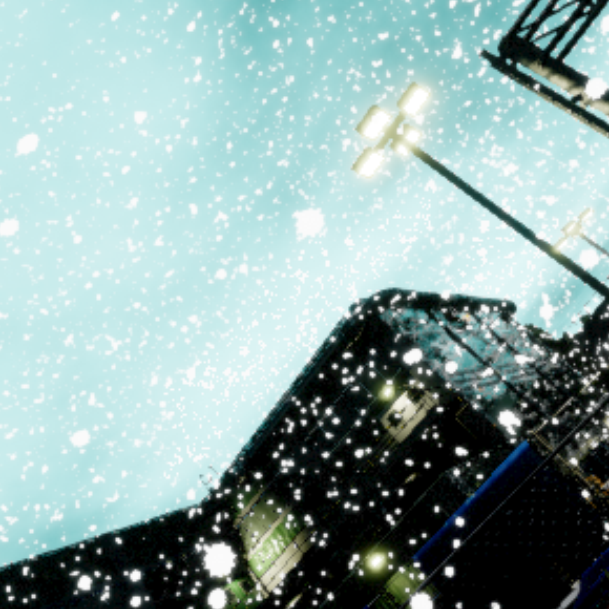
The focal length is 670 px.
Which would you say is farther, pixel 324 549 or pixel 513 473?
pixel 324 549

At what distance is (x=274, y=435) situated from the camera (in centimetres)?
3632

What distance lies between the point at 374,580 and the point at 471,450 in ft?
29.1

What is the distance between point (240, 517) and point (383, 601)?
1440cm

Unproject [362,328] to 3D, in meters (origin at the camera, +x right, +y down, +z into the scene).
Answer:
(2.74, 1.13, 33.82)

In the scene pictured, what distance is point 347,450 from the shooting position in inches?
1405

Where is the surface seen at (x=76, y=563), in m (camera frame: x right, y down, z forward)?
(-11.00, 12.33, 32.02)

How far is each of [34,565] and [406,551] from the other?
17151 mm

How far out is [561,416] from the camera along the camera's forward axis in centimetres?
3965

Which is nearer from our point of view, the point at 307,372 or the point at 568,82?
the point at 568,82

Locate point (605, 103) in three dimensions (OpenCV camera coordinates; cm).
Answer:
(597, -405, 1374)

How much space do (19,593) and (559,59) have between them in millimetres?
29102

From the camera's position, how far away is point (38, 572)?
30.4m

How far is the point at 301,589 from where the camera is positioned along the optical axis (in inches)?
1448

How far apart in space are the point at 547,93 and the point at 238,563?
32323 mm

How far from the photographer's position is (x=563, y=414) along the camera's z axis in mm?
40307

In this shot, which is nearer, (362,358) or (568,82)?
(568,82)

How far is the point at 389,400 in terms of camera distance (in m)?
34.5

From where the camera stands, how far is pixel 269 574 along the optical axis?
37.3 m

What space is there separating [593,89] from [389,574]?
24692 millimetres

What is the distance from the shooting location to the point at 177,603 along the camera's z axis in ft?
111
